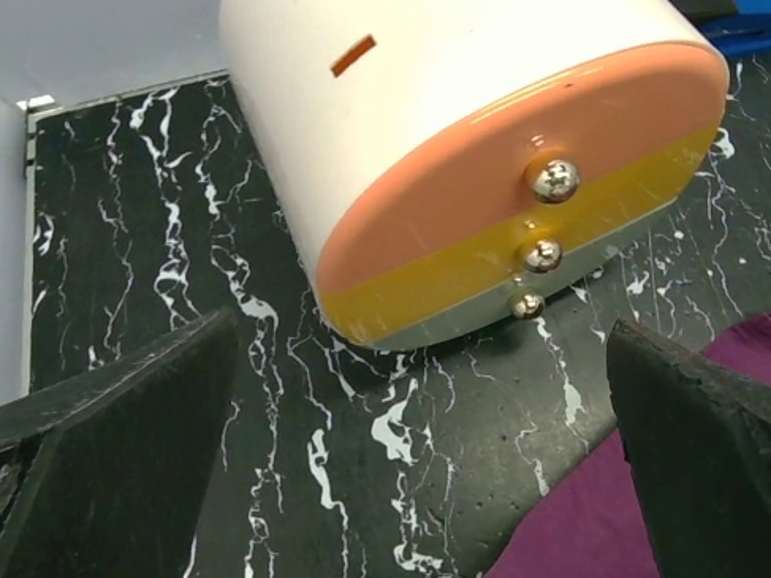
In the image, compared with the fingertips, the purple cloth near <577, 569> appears lower.
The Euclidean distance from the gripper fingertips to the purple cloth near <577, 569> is 23.8 centimetres.
